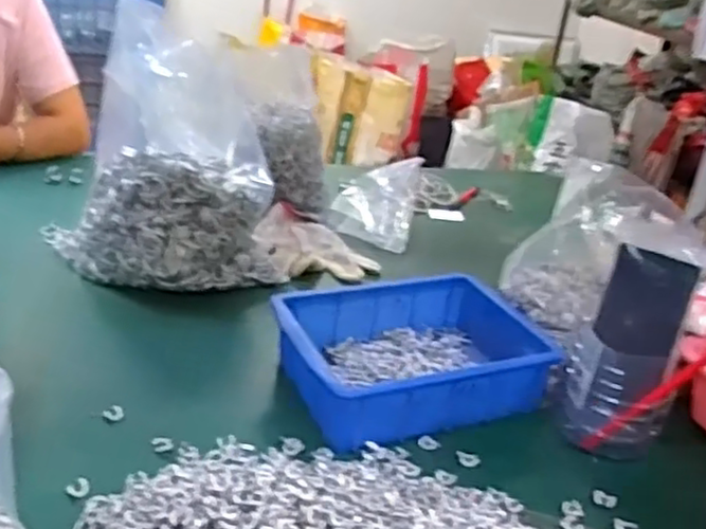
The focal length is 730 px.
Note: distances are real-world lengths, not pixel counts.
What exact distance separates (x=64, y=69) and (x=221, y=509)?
946 mm

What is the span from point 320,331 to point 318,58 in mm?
1741

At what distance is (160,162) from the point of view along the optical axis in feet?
2.51

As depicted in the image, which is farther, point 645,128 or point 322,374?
point 645,128

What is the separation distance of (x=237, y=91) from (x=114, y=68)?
22.0cm

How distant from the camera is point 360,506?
1.757 feet

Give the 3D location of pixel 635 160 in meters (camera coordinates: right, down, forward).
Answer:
(0.856, -0.316, 2.229)

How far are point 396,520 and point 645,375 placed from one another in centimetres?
26.9

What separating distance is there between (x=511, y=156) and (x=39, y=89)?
1592 millimetres

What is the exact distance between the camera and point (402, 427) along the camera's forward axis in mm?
642

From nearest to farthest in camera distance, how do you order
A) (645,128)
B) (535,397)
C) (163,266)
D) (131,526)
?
(131,526), (535,397), (163,266), (645,128)

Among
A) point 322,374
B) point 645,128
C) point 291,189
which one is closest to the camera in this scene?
point 322,374

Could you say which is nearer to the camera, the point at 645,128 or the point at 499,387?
the point at 499,387

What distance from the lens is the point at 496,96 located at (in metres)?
2.80

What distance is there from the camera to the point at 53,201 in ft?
3.49

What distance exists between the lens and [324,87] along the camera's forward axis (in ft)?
7.69

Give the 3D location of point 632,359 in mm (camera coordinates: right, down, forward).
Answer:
(248, 84, 654)

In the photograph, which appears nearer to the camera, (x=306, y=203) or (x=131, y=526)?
(x=131, y=526)

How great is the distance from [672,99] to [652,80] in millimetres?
167

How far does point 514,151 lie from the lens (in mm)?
2387

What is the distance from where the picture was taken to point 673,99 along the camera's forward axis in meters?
2.44

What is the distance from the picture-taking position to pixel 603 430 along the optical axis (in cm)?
66.1

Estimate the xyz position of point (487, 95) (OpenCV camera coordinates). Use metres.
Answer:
(0.526, -0.662, 2.867)
